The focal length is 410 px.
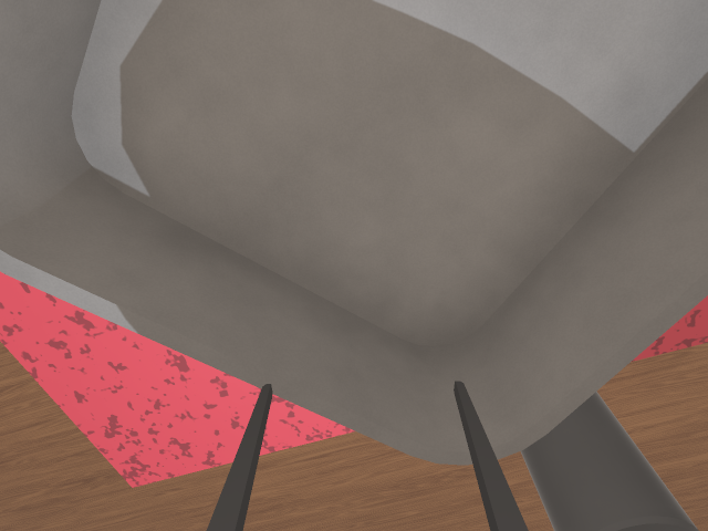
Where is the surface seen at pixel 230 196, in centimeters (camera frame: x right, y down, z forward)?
(-5.7, -3.2, 19.0)

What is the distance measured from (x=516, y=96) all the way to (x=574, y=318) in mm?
94

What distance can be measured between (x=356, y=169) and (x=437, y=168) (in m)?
0.036

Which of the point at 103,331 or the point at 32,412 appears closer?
the point at 103,331

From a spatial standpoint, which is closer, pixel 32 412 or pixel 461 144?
pixel 461 144

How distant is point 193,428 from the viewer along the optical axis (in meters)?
0.261

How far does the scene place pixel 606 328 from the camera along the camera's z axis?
15.2 cm

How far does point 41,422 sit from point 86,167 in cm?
158.9

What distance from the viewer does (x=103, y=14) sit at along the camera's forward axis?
6.24 inches

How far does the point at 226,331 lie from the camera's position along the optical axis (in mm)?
154

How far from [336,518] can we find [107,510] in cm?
86.7

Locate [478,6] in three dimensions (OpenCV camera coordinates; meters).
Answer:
(0.047, -0.099, 0.157)

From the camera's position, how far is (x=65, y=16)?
0.143 meters

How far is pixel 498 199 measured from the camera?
0.626ft

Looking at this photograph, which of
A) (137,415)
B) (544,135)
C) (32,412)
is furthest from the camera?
(32,412)

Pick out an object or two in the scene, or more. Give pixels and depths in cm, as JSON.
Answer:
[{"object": "bin", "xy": [367, 194], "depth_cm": 19.0}]

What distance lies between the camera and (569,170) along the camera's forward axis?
185 millimetres

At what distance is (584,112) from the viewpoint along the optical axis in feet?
0.570
